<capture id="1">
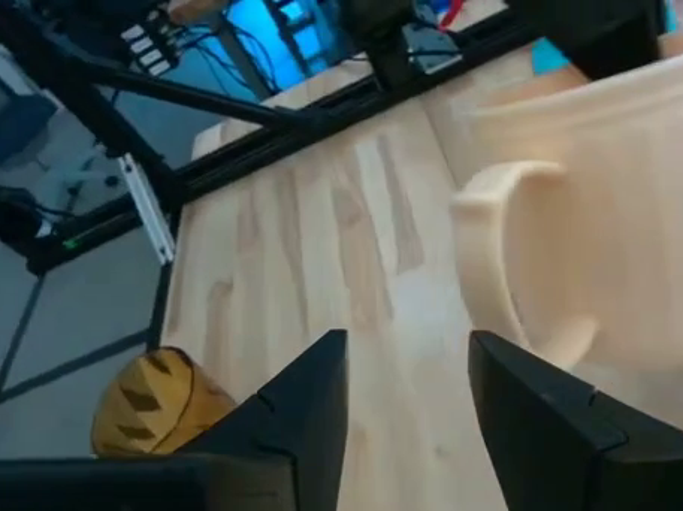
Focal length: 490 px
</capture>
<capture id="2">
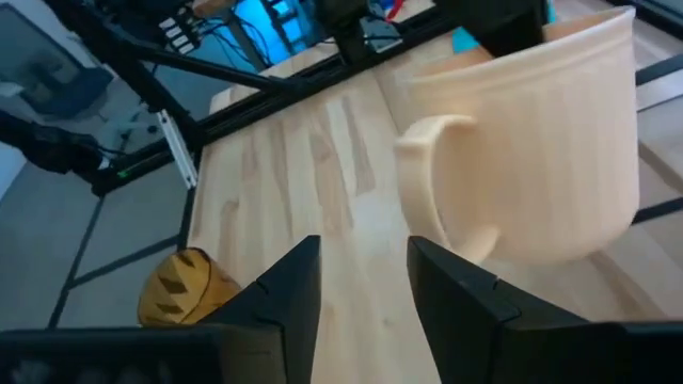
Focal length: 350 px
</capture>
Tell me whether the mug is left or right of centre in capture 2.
right
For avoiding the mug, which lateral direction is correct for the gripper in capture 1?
left
